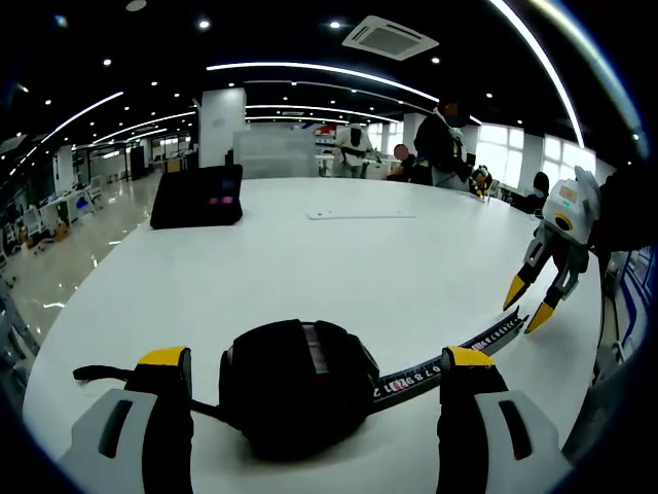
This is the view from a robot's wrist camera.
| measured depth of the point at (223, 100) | 406 cm |
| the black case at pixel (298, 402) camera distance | 7 cm |
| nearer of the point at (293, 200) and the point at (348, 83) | the point at (293, 200) |
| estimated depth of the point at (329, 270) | 31 cm |
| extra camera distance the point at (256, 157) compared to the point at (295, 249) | 71 cm |
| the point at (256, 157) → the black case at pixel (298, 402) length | 120 cm |
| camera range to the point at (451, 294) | 26 cm |
